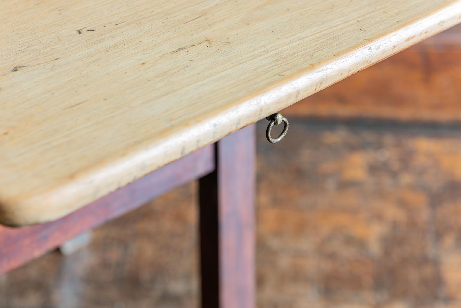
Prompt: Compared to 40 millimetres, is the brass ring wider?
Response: no

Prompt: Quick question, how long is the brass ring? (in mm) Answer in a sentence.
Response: Along its longest axis, the brass ring measures 29 millimetres.

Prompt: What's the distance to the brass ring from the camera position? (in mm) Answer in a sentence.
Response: Seen from the camera, the brass ring lies at a depth of 759 millimetres.

